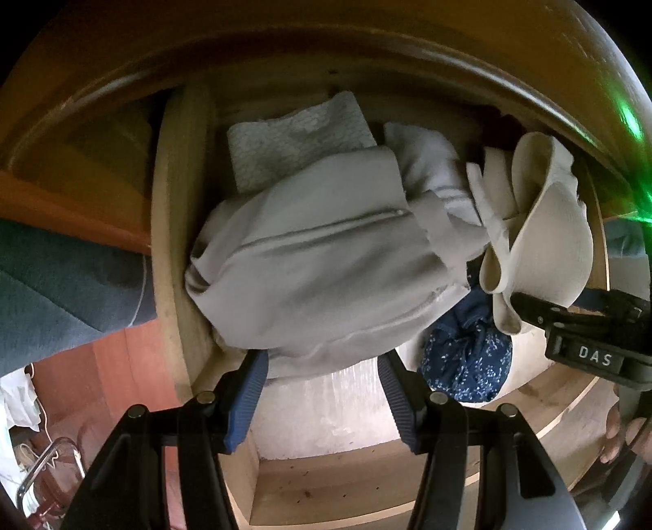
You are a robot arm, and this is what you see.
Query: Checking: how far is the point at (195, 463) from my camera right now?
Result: 0.044 m
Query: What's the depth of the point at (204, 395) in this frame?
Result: 0.074 m
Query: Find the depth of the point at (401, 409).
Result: 0.080 m
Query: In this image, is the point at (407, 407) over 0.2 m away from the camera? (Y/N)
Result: N
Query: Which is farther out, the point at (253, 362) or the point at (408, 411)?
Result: the point at (253, 362)
